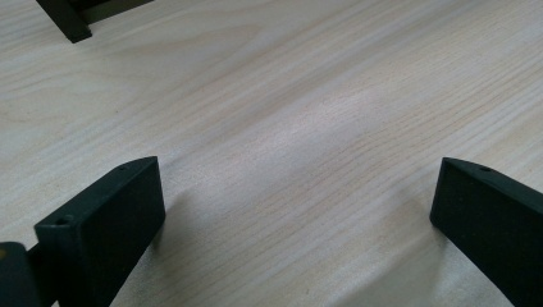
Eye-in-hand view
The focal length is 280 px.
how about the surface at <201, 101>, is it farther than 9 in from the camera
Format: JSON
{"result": false}

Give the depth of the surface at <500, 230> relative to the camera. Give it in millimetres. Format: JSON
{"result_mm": 71}

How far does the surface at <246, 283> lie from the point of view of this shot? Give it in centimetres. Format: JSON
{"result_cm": 11.3}

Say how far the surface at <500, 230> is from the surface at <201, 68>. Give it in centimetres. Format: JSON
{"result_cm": 15.2}

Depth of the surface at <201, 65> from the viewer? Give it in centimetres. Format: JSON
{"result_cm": 16.3}

